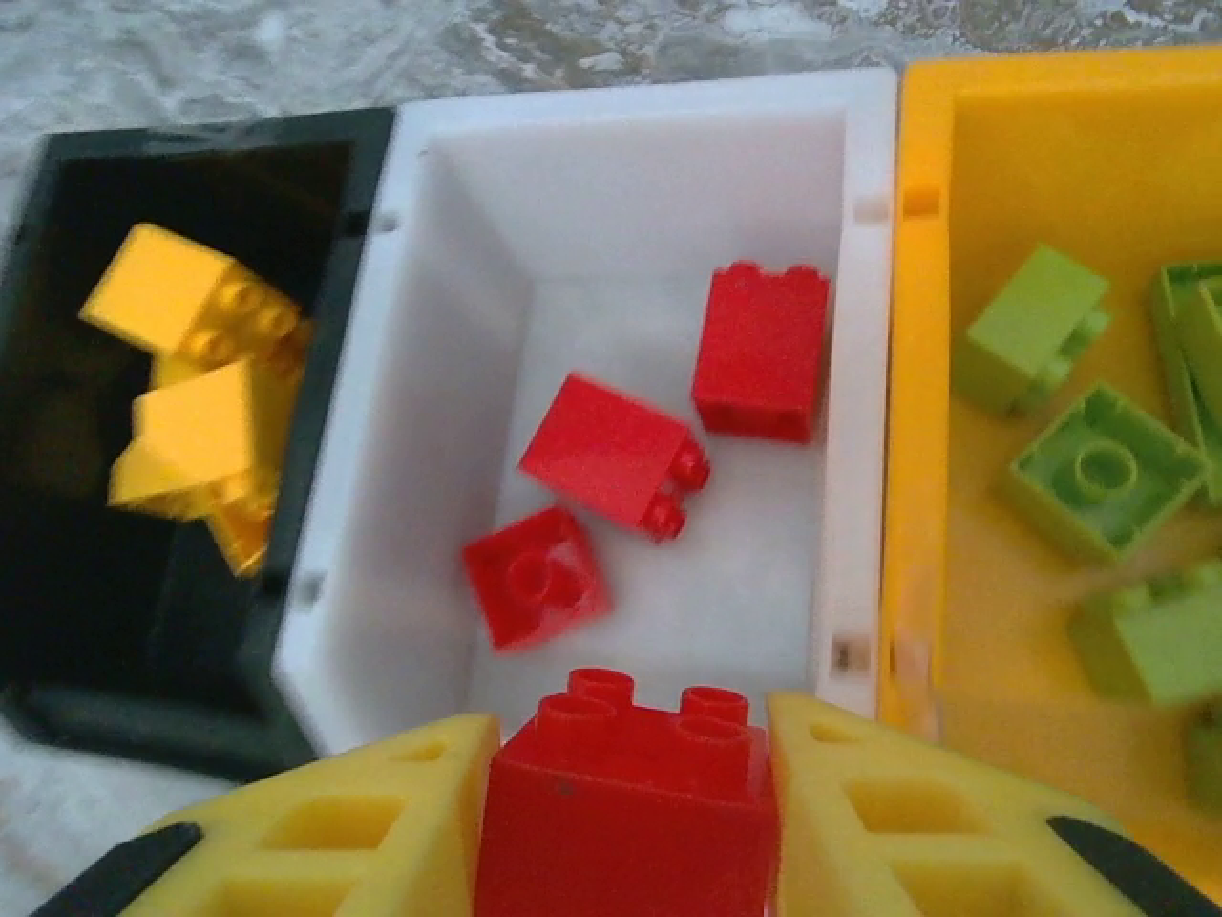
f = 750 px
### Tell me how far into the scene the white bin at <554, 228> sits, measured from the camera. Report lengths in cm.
21.3 cm

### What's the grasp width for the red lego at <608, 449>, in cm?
3.0 cm

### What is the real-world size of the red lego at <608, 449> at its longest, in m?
0.043 m

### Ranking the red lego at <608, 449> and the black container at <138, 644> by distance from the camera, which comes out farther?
the black container

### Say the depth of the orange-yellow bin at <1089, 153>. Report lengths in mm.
157 mm

